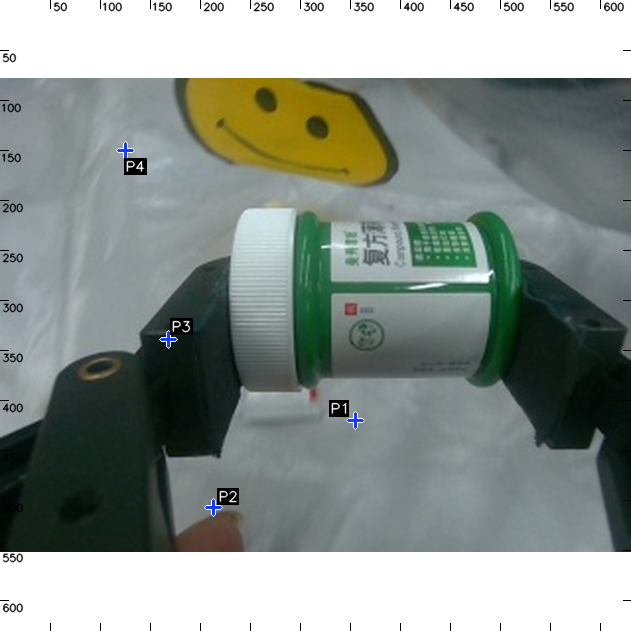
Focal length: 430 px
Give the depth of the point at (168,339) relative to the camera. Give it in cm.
About 6.2 centimetres
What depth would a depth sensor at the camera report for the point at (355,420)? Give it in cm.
About 19.6 centimetres
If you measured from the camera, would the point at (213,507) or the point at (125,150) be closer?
The point at (213,507)
